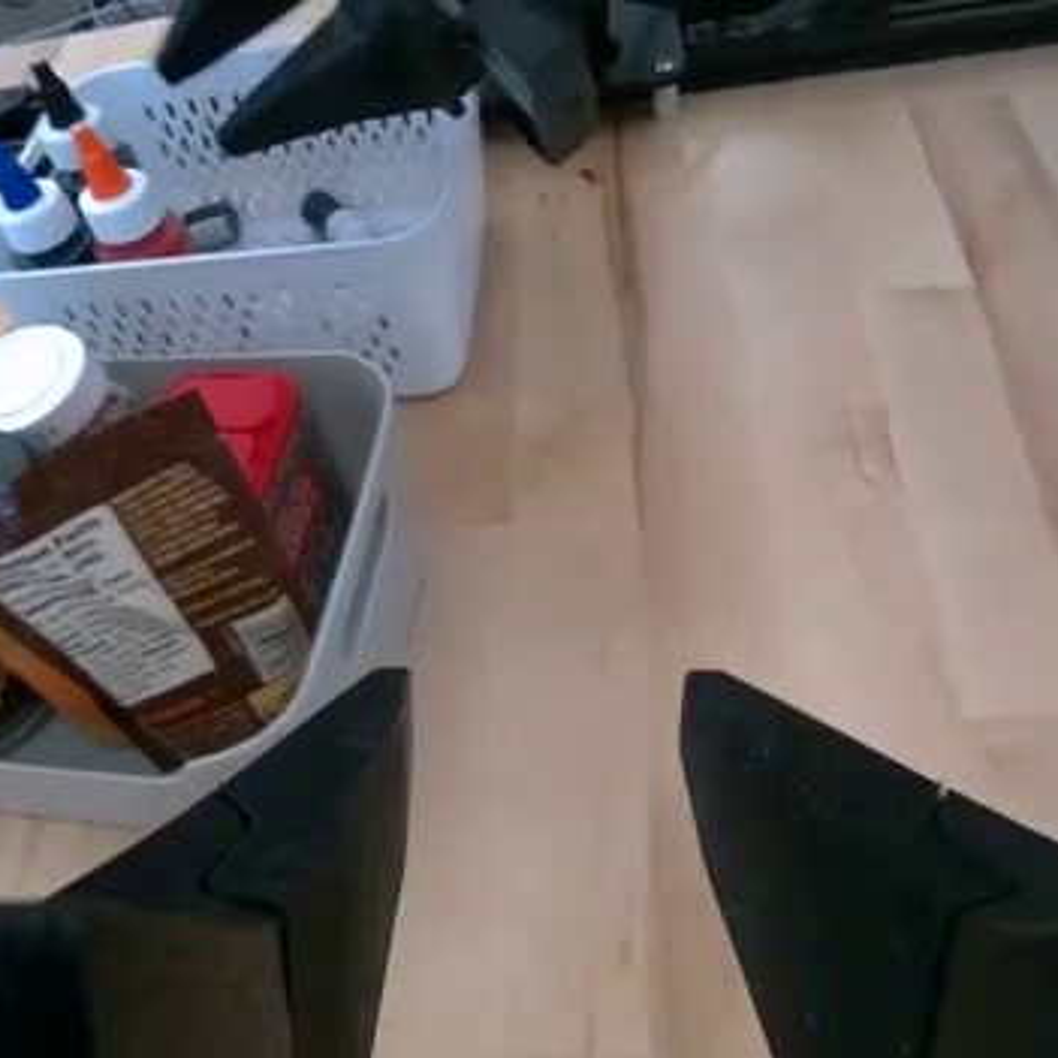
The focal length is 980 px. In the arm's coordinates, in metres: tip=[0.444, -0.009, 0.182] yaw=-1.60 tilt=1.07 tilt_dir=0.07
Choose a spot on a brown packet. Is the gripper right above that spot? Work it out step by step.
Brown packet: pixel (161, 589)
Where the gripper would land: below the picture
Gap right in the picture ≈ -0.111 m
Gap up in the picture ≈ 0.108 m
Picture right, in the arm's axes = (cos(yaw), sin(yaw)) = (cos(-1.60), sin(-1.60)) = (-0.029, -1.000)
Picture up, in the arm's axes = (-sin(yaw), cos(yaw)) = (1.000, -0.029)
Move = gap right × picture right + gap up × picture up = -0.111 × (-0.029, -1.000) + 0.108 × (1.000, -0.029) = (0.111, 0.108) m
New position = tip + move = (0.444, -0.009) + (0.111, 0.108) = (0.555, 0.099) m
Length of the move = √(0.111² + 0.108²) = 0.155 m
Lined up (within 0.02 m)? 0.155 ≥ 0.02, so no
